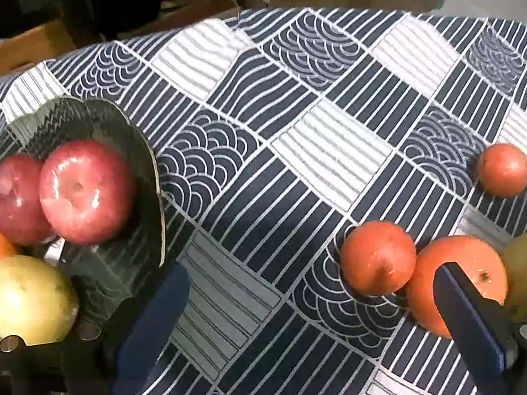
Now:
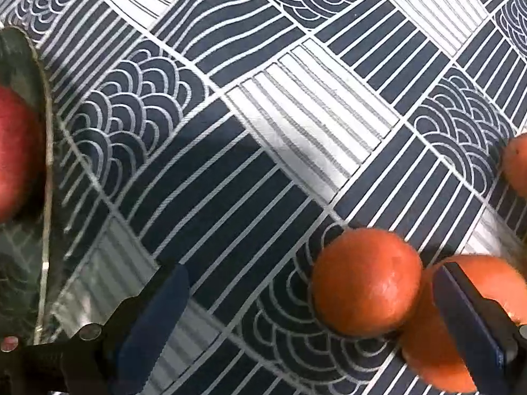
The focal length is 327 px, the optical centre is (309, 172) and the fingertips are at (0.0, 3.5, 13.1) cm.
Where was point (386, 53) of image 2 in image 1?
[379, 102]
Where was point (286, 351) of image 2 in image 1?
[326, 313]
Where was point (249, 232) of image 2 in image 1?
[294, 233]
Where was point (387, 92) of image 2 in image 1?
[382, 131]
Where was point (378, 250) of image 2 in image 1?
[384, 240]
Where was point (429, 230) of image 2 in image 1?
[423, 226]
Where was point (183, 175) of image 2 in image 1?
[247, 200]
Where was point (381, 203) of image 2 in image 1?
[383, 209]
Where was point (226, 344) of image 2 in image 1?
[284, 308]
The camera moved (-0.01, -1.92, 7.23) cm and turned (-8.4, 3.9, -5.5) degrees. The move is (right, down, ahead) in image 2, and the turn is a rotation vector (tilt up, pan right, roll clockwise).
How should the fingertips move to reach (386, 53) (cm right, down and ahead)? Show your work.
In image 1: (379, 102)
Lens distortion: too large to triangulate
Depth: about 19.4 cm
Right of the camera: about 4.9 cm
Down from the camera: about -7.6 cm
Offset = (right, down, depth) - fingertips = (4.9, -7.6, 19.4) - (0.0, 3.5, 13.1) = (4.9, -11.1, 6.3) cm
Is that point where the fingertips would close? no
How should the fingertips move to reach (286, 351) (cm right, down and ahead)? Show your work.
In image 1: (326, 313)
Lens distortion: too large to triangulate
Depth: about 12.6 cm
Right of the camera: about -1.0 cm
Down from the camera: about 7.7 cm
Offset = (right, down, depth) - fingertips = (-1.0, 7.7, 12.6) - (0.0, 3.5, 13.1) = (-1.0, 4.2, -0.5) cm
Is that point where the fingertips would close? no
